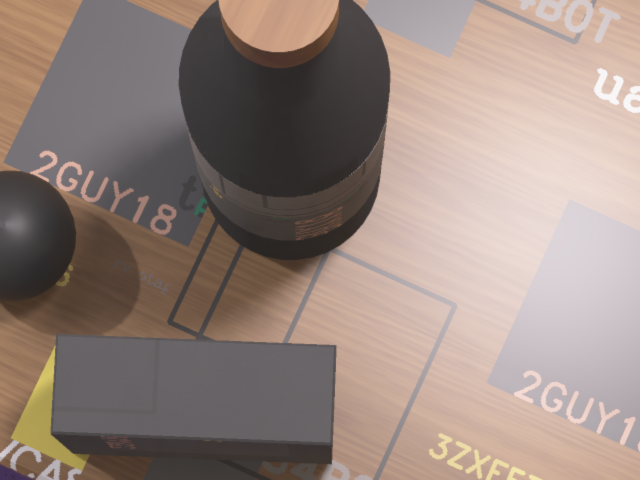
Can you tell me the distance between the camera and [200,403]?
780 millimetres

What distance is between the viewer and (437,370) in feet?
2.806

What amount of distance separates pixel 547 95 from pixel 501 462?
0.125m

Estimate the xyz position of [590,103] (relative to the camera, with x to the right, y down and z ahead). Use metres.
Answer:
(0.091, -0.046, 0.870)

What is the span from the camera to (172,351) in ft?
2.568

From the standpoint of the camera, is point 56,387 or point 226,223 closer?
point 56,387

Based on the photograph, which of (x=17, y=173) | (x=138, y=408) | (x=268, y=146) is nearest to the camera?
(x=268, y=146)

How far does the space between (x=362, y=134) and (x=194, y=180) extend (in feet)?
0.506

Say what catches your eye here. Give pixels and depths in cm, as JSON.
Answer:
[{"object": "bottle", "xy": [287, 120], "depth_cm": 69.6}]

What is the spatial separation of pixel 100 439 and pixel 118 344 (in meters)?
0.031

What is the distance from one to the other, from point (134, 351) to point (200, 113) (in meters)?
0.097

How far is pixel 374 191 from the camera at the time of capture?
32.96 inches

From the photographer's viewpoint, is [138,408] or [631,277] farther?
[631,277]

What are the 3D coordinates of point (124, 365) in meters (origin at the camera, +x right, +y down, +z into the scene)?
(-0.059, 0.038, 0.782)

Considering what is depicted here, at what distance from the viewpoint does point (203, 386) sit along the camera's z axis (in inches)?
30.75

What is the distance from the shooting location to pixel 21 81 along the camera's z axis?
87.2cm

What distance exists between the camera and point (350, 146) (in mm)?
721

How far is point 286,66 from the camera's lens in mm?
652
